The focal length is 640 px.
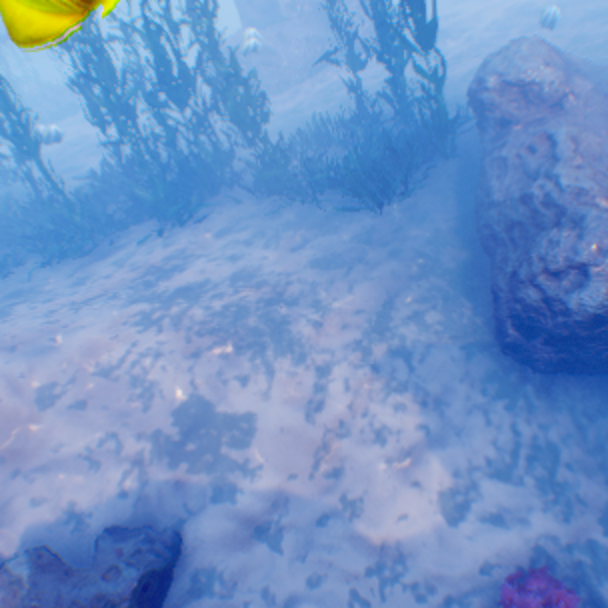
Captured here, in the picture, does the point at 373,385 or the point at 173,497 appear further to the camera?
the point at 373,385

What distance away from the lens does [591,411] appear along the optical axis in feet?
27.0

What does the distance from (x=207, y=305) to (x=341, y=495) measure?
12.9 ft

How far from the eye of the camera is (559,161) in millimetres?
9099

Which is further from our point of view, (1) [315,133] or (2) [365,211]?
(1) [315,133]

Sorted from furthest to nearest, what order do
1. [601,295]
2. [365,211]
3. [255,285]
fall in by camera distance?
[365,211] → [255,285] → [601,295]

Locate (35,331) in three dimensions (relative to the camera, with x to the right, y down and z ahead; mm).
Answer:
(-4121, 421, 10087)

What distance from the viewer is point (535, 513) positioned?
755 centimetres

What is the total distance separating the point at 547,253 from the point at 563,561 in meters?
3.72

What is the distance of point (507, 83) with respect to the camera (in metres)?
10.9

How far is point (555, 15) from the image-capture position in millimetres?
15779

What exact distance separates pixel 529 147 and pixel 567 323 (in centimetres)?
323

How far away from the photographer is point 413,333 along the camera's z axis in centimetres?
929

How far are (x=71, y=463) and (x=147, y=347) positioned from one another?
6.45 ft

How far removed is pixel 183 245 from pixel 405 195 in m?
4.64

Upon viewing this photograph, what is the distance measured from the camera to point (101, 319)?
10380 mm

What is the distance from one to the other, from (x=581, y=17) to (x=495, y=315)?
45.1ft

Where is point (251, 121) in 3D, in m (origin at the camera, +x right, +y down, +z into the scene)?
(-1.09, -3.87, 13.66)

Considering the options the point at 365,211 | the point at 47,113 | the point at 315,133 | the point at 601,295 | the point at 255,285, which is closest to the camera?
the point at 601,295

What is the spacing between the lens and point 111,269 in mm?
13326

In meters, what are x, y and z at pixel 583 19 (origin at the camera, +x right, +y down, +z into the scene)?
(8.08, -8.20, 18.14)

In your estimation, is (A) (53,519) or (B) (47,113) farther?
(B) (47,113)

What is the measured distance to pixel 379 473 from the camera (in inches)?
312
